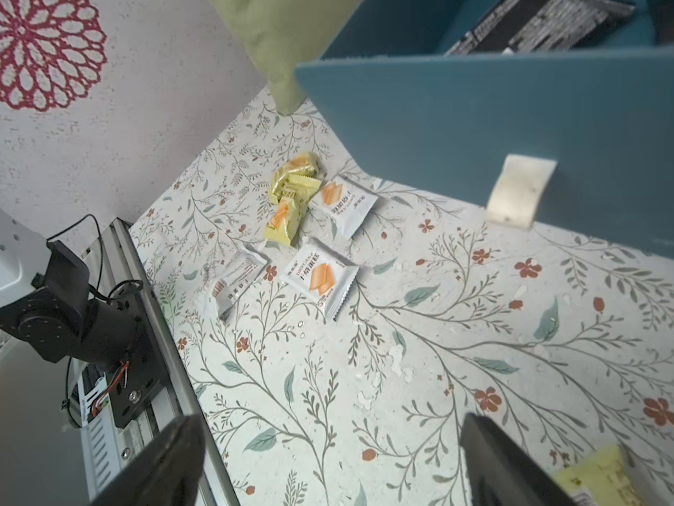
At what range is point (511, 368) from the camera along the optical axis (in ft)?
0.818

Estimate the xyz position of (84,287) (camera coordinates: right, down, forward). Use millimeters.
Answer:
(-276, 34, 384)

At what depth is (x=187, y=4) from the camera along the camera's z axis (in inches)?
23.76

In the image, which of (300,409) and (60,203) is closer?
(300,409)

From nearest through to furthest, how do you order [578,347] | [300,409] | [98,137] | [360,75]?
[360,75]
[578,347]
[300,409]
[98,137]

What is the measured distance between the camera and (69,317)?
355mm

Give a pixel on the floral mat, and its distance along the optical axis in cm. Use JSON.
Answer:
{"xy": [458, 343], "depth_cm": 27.3}

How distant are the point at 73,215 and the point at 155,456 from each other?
0.725 meters

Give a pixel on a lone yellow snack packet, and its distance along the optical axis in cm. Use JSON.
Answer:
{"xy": [618, 503], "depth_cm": 18.6}

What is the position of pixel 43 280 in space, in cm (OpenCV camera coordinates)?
(-27.6, 2.3, 32.8)

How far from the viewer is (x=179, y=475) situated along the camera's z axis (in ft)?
0.288

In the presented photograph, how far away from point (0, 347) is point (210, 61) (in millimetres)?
629

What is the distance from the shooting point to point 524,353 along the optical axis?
0.822 feet

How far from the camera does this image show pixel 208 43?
2.129ft

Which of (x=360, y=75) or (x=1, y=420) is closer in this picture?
(x=360, y=75)

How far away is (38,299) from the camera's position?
0.327 metres

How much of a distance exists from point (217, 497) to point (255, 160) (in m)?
0.409

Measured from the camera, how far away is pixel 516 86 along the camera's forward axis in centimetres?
9.0

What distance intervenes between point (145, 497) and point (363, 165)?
0.151 metres
